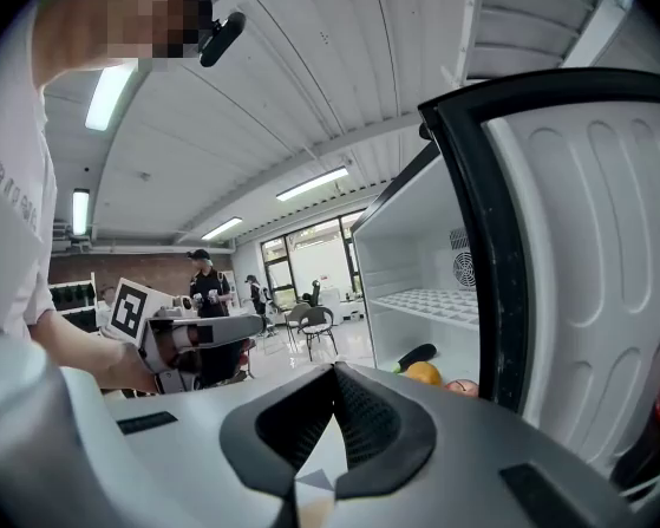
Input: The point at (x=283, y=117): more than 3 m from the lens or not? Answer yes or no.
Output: no
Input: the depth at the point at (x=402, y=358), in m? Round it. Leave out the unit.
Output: 0.4
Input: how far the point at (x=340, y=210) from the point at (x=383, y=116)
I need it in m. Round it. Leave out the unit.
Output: 2.1
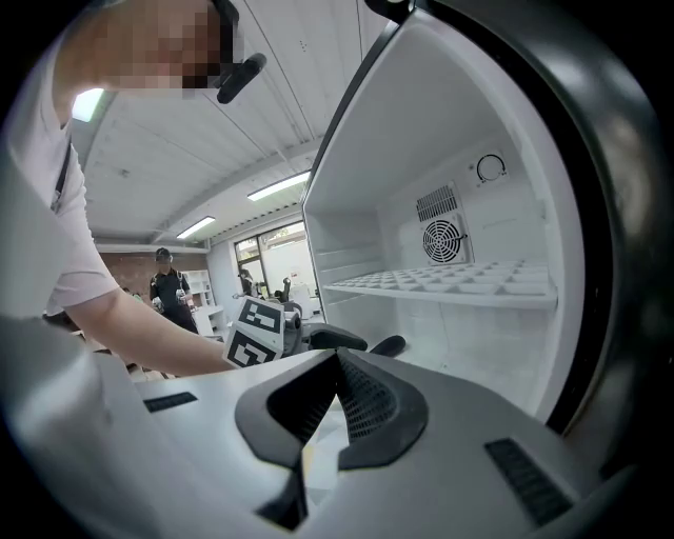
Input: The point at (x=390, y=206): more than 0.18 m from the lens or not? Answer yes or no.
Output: yes
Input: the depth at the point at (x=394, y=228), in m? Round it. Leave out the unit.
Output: 0.4
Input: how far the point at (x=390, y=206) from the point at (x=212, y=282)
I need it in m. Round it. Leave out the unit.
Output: 5.0
